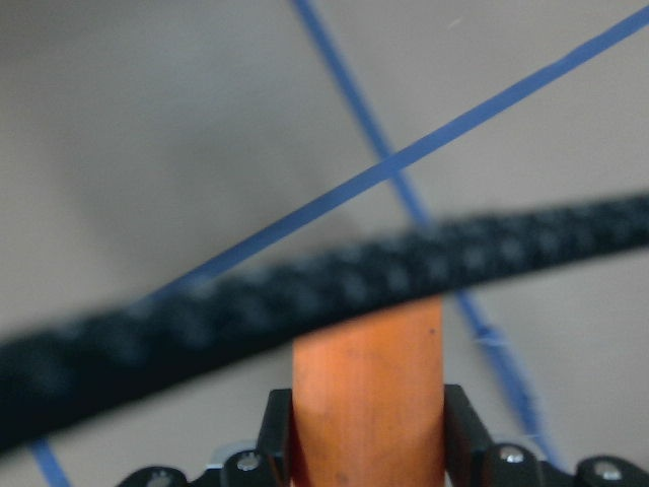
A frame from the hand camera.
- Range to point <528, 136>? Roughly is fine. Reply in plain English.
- Point <528, 136> sits about 27 cm away.
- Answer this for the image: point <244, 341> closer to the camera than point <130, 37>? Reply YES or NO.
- YES
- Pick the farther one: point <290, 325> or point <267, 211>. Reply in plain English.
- Farther: point <267, 211>
